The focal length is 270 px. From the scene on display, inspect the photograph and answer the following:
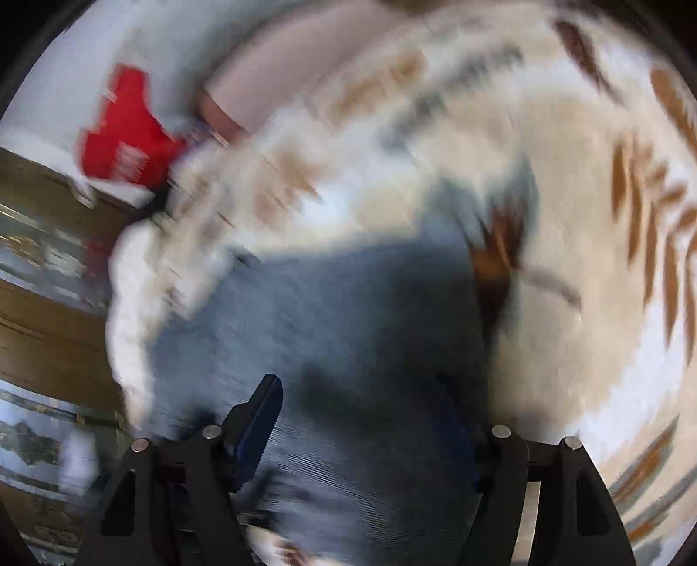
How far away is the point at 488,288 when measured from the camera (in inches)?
4.80

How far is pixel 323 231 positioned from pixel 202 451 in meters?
0.173

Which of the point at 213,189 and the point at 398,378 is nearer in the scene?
the point at 398,378

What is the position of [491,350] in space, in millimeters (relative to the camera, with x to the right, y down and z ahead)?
(65, 21, 113)

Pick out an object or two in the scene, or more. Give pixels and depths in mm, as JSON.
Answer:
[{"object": "pants", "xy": [348, 314], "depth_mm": 147}]

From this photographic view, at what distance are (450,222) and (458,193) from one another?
0.022 metres

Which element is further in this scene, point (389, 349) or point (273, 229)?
point (273, 229)

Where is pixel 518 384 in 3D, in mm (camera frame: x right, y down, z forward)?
(73, 35, 99)

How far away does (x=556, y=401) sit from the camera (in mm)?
85

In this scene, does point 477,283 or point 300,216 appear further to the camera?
point 300,216

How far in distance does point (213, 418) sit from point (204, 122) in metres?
0.688

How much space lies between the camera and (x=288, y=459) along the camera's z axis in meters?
0.146

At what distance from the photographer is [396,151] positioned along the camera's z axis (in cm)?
16.5

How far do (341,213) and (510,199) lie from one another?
12.1 centimetres

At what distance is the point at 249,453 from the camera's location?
0.073 metres

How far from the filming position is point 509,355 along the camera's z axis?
0.347ft

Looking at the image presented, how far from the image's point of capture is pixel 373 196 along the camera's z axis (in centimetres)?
16.8

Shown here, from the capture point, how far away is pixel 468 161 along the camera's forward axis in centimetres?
14.2
